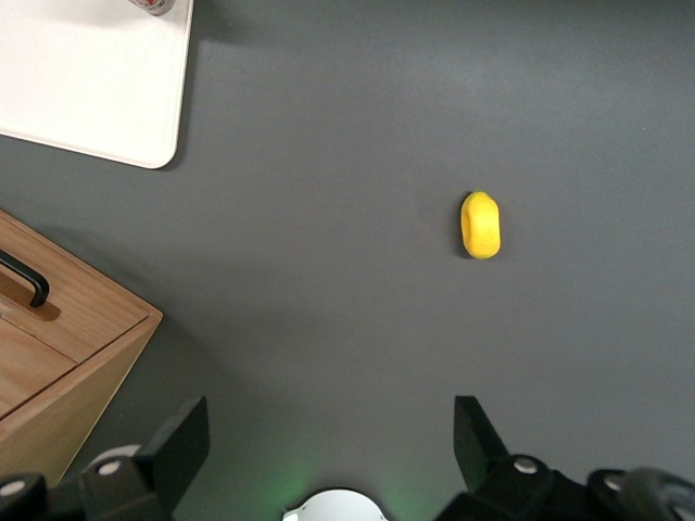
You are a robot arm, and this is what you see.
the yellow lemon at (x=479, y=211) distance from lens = 50.5 cm
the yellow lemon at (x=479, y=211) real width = 4.5 cm
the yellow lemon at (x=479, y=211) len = 8.3 cm
